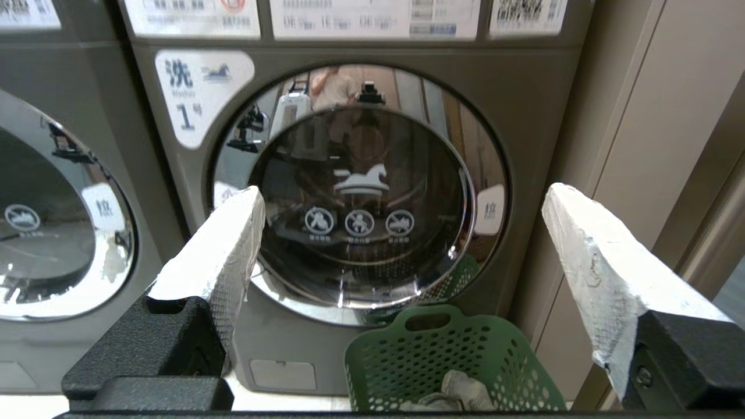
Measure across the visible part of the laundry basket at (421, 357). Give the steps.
Actual span ≈ 39.4 cm
Edge pixels: (345, 358), (536, 357)
Apparent span = √((536 - 345)² + (358 - 357)²) = 191 px
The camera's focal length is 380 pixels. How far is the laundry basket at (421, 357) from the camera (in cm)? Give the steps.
Depth = focal length · actual span / apparent span = 380 · 39.4 / 191 = 78.4 cm
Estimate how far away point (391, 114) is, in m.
0.602
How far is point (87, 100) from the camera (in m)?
0.602
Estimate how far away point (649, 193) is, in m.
0.648
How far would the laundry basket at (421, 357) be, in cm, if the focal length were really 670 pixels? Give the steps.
Depth = focal length · actual span / apparent span = 670 · 39.4 / 191 = 138.2 cm
